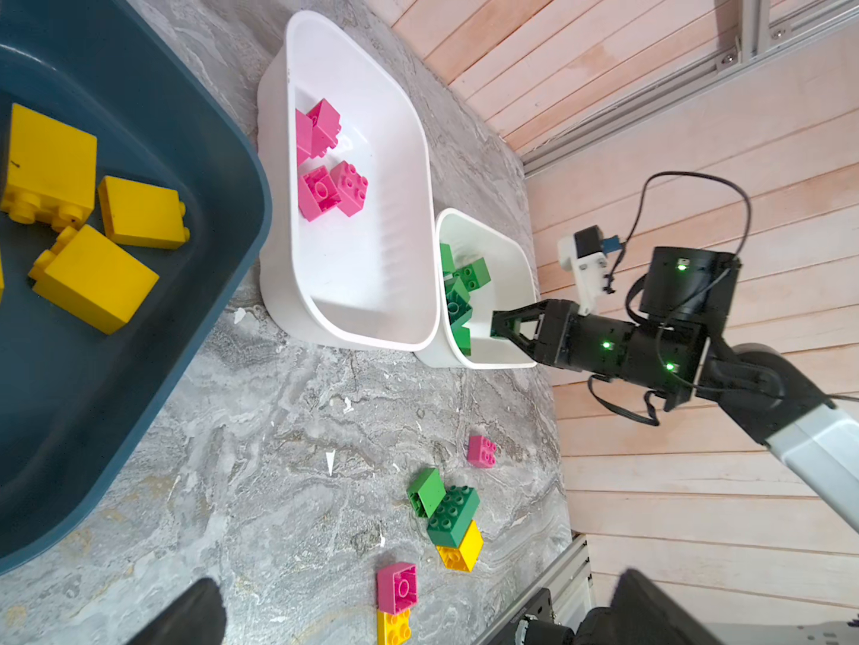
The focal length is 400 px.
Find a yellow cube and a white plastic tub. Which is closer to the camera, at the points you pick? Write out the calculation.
Yellow cube: pixel (90, 278), depth ≈ 20.1 cm
White plastic tub: pixel (351, 273), depth ≈ 38.6 cm
Comparison: 20.1 < 38.6
Closer to the camera: yellow cube
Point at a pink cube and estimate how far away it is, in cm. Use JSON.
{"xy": [398, 575], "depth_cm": 36.4}
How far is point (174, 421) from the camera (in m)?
0.25
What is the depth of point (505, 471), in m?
0.58
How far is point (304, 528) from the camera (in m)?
0.31
